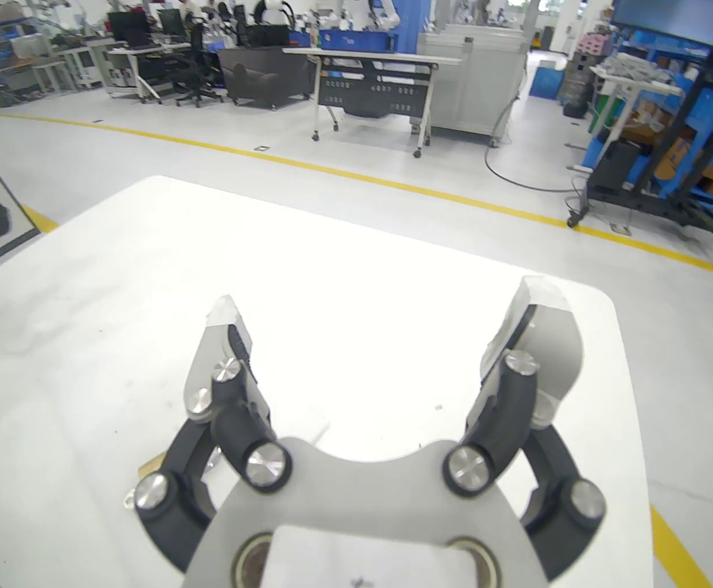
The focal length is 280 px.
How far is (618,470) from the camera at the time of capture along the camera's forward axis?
0.25 metres

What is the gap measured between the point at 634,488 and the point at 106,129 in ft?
16.65

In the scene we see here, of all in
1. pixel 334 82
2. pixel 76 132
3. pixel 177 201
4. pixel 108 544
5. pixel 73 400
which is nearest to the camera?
pixel 108 544

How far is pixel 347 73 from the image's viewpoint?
95.65 inches

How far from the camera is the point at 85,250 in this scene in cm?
48.9

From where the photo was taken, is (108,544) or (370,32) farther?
(370,32)

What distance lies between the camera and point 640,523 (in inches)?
8.74

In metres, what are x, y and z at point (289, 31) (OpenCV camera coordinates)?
(-0.876, -3.478, 3.347)

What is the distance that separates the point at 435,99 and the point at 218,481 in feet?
10.52

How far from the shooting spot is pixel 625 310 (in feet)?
4.11

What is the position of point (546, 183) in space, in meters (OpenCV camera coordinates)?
(1.534, -0.886, 2.105)

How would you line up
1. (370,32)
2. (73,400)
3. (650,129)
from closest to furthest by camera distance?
1. (73,400)
2. (650,129)
3. (370,32)

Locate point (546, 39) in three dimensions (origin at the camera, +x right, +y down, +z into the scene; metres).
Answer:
(2.755, -3.667, 3.495)

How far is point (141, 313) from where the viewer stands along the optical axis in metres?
0.39

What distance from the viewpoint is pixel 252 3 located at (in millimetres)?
3258

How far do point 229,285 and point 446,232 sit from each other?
150.7 cm

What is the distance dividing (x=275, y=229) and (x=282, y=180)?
6.153 feet

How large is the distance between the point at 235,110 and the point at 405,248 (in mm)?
4291

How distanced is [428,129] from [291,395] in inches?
122.54

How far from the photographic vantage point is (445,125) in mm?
2672

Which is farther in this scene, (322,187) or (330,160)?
(330,160)

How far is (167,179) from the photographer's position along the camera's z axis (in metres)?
0.68
